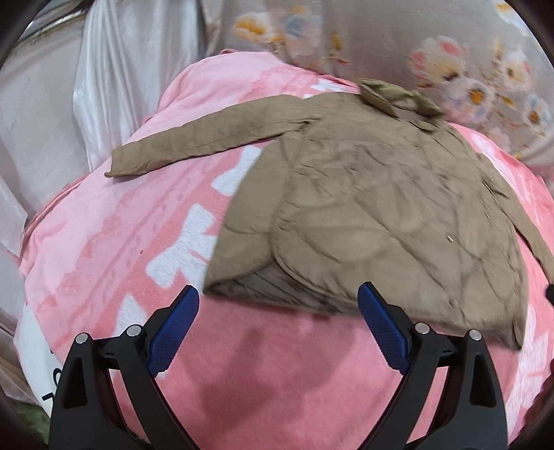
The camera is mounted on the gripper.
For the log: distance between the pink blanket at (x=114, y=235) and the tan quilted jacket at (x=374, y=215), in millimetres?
It's about 346 mm.
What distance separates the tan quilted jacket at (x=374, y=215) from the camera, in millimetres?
Somewhere near 226 mm.
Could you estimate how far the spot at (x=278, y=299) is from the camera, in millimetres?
Estimated at 186 mm.
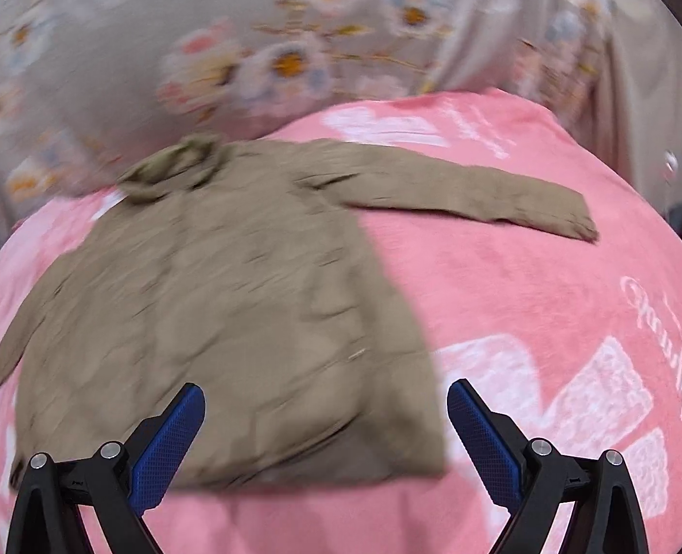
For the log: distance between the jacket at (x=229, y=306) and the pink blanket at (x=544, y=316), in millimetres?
It's about 274 mm.
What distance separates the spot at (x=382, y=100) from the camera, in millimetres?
Somewhere near 630 mm.
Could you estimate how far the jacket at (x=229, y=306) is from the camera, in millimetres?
Estimated at 237 mm.
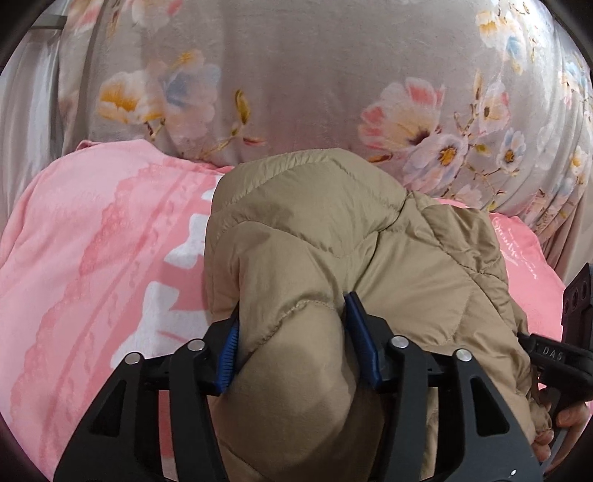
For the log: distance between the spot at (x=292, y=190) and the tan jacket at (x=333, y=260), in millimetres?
It's about 51 mm.
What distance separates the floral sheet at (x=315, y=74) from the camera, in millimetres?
Somewhere near 311 mm.
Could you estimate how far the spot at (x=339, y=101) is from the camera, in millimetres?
Estimated at 344 mm.
